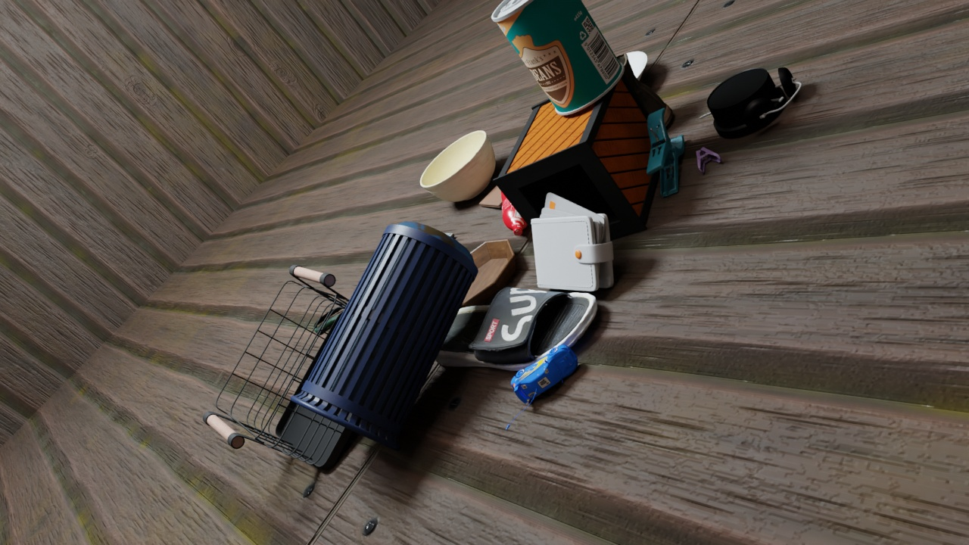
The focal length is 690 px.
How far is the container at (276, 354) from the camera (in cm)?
93.6
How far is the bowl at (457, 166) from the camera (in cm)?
126.7
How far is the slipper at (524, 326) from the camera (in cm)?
83.8
